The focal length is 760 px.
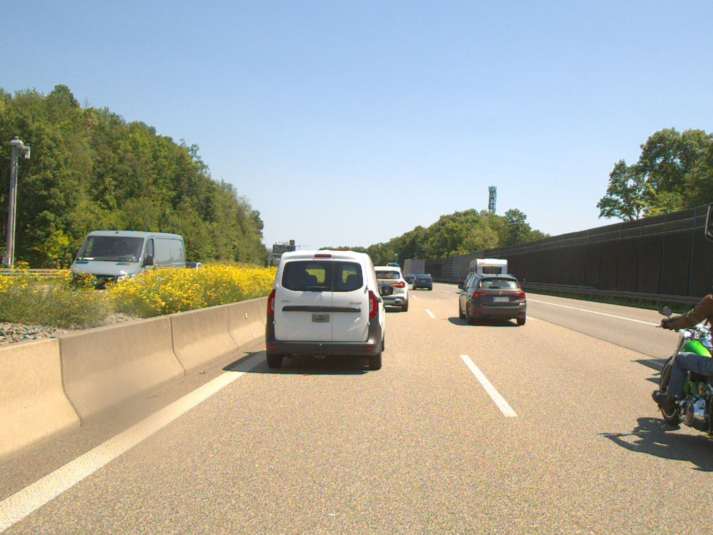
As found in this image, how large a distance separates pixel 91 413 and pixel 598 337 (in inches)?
551

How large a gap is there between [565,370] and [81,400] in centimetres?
769

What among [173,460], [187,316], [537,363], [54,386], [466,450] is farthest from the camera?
[537,363]

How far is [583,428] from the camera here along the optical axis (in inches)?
303

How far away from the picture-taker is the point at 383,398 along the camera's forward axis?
9384mm

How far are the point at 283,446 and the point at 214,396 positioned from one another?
9.66ft

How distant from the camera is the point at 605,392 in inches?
390

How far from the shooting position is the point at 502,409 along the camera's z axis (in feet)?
28.6

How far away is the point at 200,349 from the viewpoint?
12.1m

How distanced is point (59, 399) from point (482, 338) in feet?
40.0

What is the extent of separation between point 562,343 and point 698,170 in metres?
69.3

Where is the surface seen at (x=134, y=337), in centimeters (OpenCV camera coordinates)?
(-266, 81, 936)

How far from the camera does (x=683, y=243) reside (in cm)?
3813

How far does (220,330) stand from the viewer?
45.2 feet

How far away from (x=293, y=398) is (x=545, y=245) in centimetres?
6480

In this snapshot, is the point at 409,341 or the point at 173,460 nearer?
the point at 173,460

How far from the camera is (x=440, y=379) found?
36.3ft

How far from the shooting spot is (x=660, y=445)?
6829 millimetres

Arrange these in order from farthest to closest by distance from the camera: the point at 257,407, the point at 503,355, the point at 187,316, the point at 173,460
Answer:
the point at 503,355 > the point at 187,316 > the point at 257,407 > the point at 173,460

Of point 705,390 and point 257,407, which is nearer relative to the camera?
point 705,390

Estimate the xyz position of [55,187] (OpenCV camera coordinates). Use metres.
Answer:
(-22.88, -5.85, 59.55)

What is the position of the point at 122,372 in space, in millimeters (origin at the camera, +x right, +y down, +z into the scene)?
(-2671, 1148, 8885)

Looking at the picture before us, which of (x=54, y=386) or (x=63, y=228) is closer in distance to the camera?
(x=54, y=386)
